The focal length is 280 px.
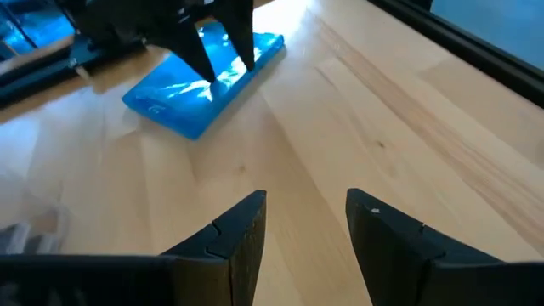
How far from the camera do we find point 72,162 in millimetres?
307

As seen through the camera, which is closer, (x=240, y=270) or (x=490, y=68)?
(x=240, y=270)

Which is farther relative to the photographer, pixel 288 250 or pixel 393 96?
pixel 393 96

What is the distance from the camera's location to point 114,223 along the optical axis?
0.808ft

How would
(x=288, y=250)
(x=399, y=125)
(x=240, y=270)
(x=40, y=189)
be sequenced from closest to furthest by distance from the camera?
(x=240, y=270), (x=288, y=250), (x=399, y=125), (x=40, y=189)

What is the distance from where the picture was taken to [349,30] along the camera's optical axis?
13.01 inches

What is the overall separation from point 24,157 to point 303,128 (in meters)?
0.343

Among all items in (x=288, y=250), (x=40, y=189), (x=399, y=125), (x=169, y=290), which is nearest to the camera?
(x=169, y=290)

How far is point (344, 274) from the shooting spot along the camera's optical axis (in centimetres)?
17.9

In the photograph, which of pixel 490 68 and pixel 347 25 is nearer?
pixel 490 68

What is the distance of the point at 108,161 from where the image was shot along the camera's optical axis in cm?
29.6

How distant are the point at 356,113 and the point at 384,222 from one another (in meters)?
0.194

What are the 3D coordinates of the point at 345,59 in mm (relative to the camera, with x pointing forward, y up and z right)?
(301, 105, 78)

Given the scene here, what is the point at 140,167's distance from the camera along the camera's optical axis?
10.95 inches

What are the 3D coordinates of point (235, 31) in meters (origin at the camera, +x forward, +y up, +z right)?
(0.260, 0.118, -0.037)

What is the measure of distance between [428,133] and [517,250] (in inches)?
3.91

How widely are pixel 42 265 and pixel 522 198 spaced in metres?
0.245

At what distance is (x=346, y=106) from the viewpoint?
0.861 ft

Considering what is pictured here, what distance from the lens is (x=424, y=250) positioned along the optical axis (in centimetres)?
6.1

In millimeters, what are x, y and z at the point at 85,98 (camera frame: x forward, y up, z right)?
(379, 80, -263)

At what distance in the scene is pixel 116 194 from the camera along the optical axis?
0.870 ft

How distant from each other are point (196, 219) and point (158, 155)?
0.094 metres

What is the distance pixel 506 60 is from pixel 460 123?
0.080 m
